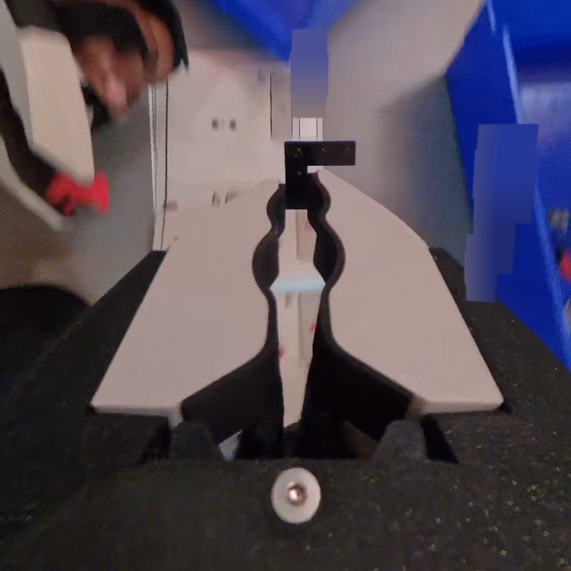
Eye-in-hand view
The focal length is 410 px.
The camera is separated from the surface at x=198, y=278 by 8.9 cm.
Of the surface at x=231, y=443 and the surface at x=468, y=325, the more distant from the viewpoint is the surface at x=231, y=443.
Looking through the camera, the surface at x=142, y=109 is about 29.9 cm away.
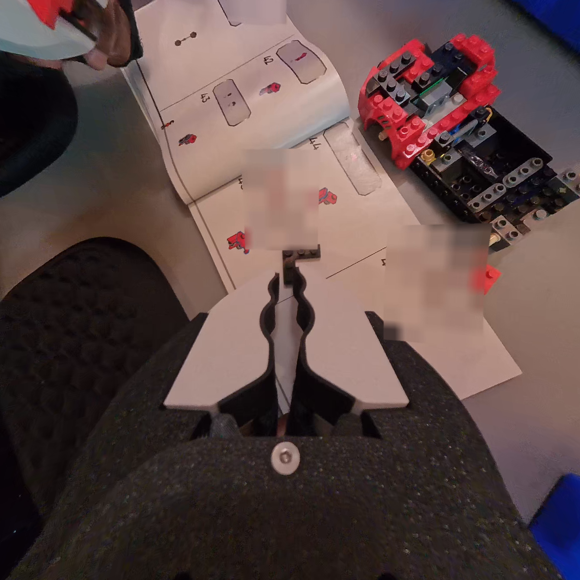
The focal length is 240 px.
The camera is separated from the surface at x=49, y=282 by 16.1 cm.
Of the surface at x=394, y=168 and the surface at x=132, y=524, the more distant from the viewpoint is the surface at x=394, y=168.
Looking through the camera, the surface at x=500, y=296 is about 13.9 cm away.
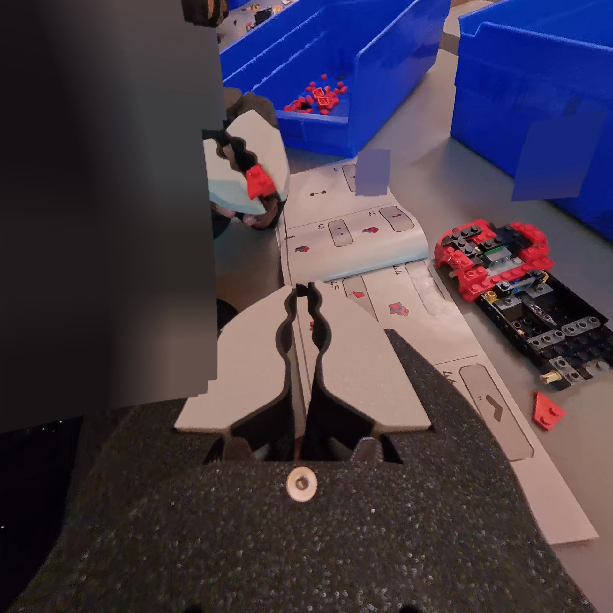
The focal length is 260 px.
The camera is separated from the surface at x=572, y=272 by 19.6 cm.
Of the surface at x=458, y=577 and the surface at x=446, y=344, the more distant from the viewpoint is the surface at x=446, y=344.
Looking through the camera, the surface at x=256, y=182 is about 14.0 cm away.
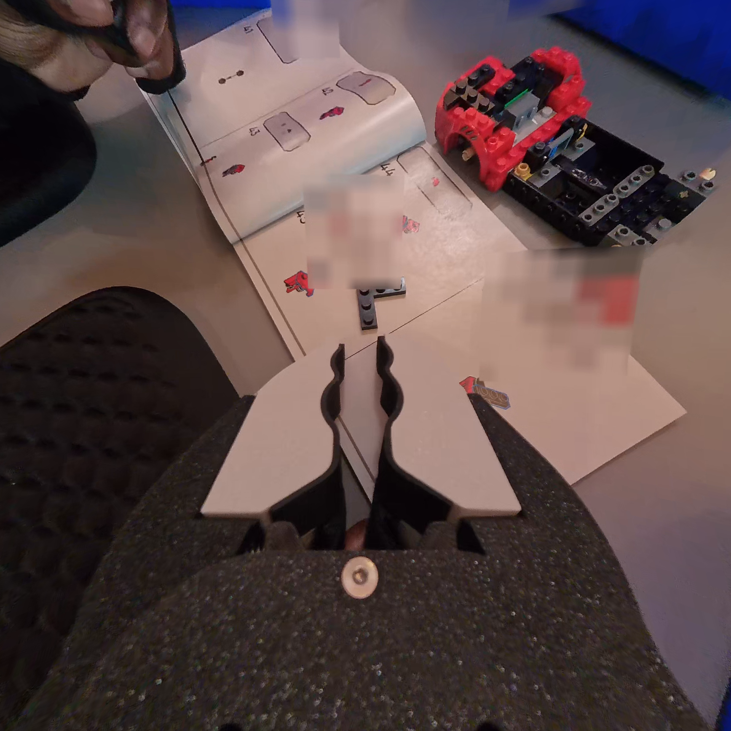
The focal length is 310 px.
The camera is separated from the surface at x=439, y=585 by 4.9 cm.
Of the surface at x=47, y=489 and the surface at x=562, y=684, the more distant from the viewpoint is the surface at x=47, y=489.
Looking through the camera, the surface at x=31, y=243 is about 19.3 cm away.
